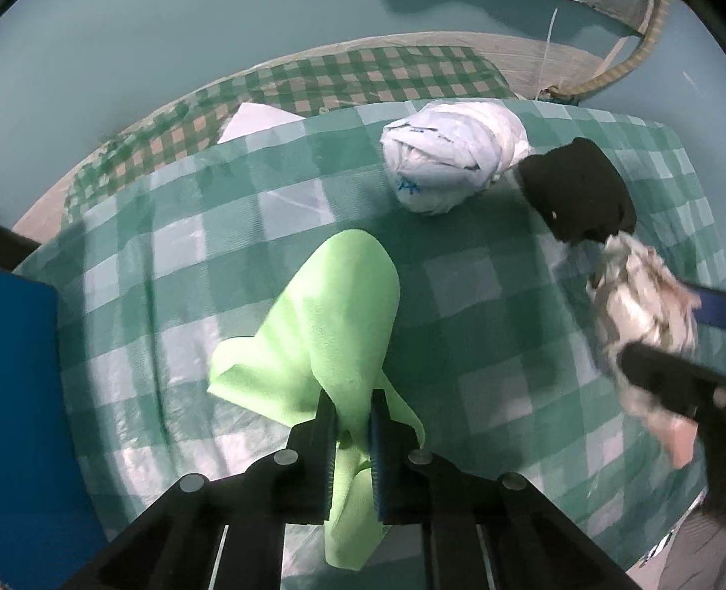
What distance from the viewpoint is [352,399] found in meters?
0.101

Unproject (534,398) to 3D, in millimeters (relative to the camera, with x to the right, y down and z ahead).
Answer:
(87, 50, 131)

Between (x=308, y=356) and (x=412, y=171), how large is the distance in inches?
3.30

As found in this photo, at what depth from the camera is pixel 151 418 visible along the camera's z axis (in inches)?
4.91

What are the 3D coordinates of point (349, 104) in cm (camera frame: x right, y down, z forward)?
(-2.3, -39.9, 55.1)

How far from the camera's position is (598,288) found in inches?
3.60

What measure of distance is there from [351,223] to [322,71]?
23.94 inches

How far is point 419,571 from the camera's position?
0.363 ft

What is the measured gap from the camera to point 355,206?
0.149 m

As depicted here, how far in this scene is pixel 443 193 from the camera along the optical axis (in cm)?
12.1

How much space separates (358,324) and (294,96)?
61.8 cm

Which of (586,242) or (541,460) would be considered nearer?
(541,460)

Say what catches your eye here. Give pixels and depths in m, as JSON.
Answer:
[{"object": "checked tablecloth", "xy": [476, 302], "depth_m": 0.140}, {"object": "lime-green cloth", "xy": [321, 327], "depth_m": 0.112}]

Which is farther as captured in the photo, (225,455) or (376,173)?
(376,173)

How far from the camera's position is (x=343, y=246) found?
5.10 inches

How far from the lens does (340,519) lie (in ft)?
0.335

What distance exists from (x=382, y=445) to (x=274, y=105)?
65.7cm
